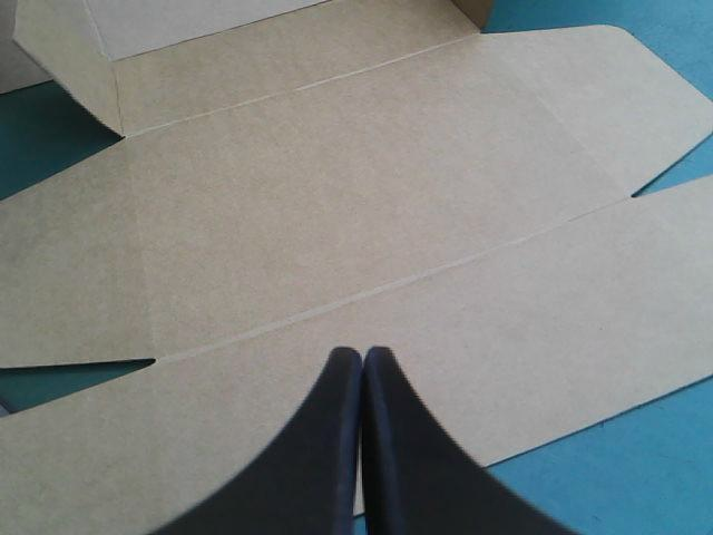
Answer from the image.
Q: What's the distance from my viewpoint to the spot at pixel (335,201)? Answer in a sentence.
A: The camera is 33.7 cm from the spot at pixel (335,201).
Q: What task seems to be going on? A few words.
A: Folding or unfolding a box
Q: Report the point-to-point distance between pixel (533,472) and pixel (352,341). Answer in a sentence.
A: My estimate is 10.0 cm.
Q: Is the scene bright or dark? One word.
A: Bright
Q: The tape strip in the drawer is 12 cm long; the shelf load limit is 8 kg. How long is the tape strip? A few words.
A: 12 cm long
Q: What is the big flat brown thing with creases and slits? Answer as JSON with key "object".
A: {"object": "unfolded cardboard box"}
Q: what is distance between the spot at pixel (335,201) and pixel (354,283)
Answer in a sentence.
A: They're about 6.1 cm apart.
